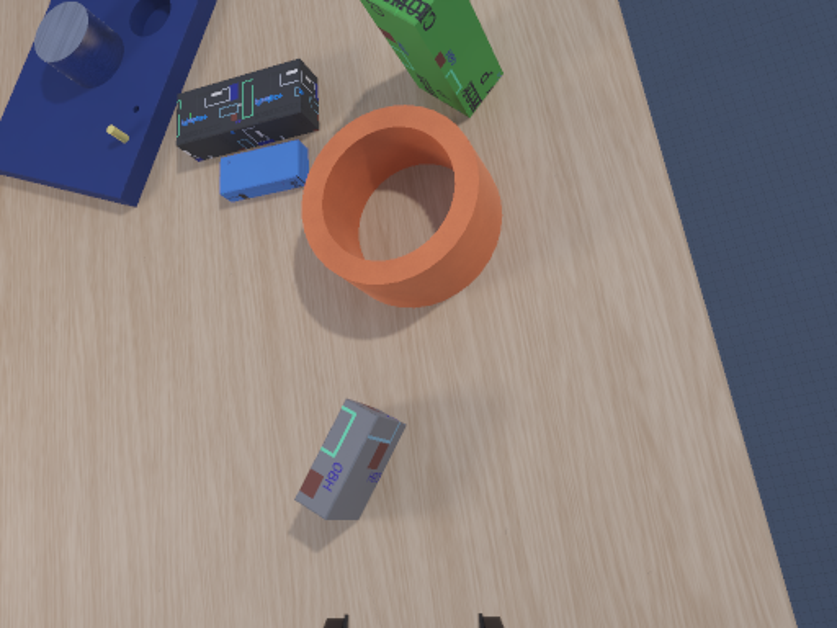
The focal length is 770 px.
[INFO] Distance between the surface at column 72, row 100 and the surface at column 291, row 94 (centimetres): 19.0
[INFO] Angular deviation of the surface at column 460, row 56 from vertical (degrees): 0
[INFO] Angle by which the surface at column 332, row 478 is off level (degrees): 1
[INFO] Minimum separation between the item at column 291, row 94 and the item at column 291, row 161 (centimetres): 1.0
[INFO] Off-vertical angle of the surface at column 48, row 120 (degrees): 90
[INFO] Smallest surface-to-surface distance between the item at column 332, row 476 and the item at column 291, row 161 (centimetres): 15.1
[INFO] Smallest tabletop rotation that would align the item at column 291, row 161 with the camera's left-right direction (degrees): 3
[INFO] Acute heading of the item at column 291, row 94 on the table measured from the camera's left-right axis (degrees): 4
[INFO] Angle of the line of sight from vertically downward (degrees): 25
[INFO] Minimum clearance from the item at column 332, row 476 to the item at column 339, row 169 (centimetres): 5.9
